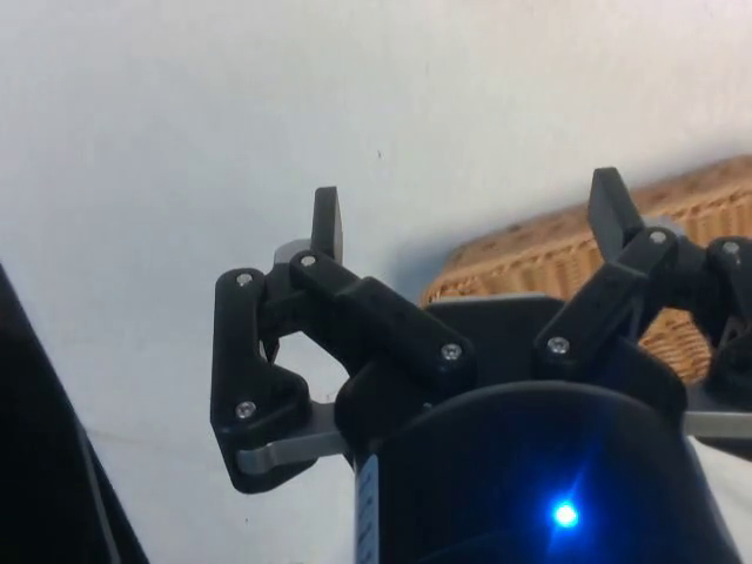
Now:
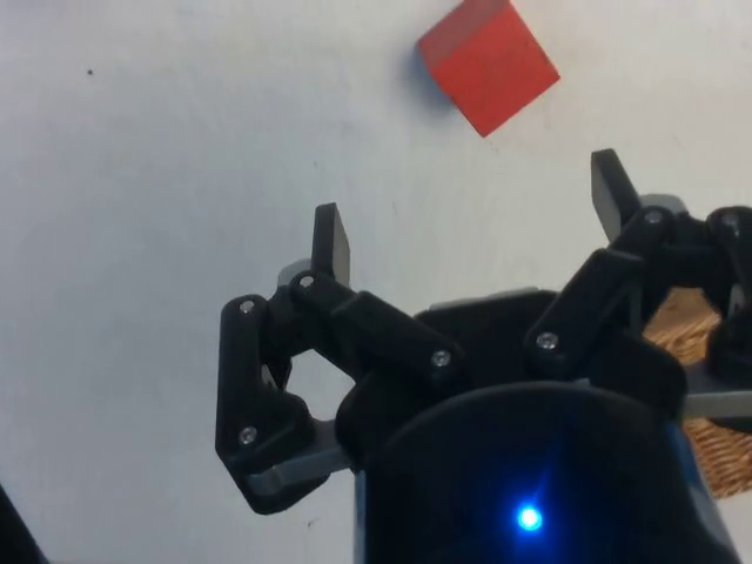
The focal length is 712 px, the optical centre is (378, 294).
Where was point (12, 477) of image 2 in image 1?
[50, 331]
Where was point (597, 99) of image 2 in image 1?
out of view
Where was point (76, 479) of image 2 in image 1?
[111, 337]
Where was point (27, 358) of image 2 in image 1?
[69, 209]
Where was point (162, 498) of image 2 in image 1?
[191, 361]
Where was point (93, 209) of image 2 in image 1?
[137, 55]
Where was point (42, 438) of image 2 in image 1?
[80, 293]
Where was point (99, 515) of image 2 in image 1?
[131, 374]
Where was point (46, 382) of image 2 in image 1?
[86, 234]
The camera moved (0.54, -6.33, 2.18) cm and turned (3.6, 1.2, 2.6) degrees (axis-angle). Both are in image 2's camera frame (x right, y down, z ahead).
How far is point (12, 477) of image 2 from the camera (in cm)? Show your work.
Match in image 1: (50, 331)
Lens distortion: small
Corrected for the turn = (50, 331) rotated by (-3.6, -1.2, -2.6) degrees = (33, 392)
Disparity in y = 392 - 477 = -85 px
Pixels from centre = 392 - 294 = 98 px
Depth = (focal length · move down - pixels from centre · move ahead) / disparity = (712 · (-6.33) - 98 · 2.18) / (-85) = (-4506.96 - 213.64) / (-85) = -4720.6 / (-85) = 55.5 cm
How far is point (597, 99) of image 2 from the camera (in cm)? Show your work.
Match in image 1: out of view, so can't triangulate
Estimated depth ≈ 42.7 cm
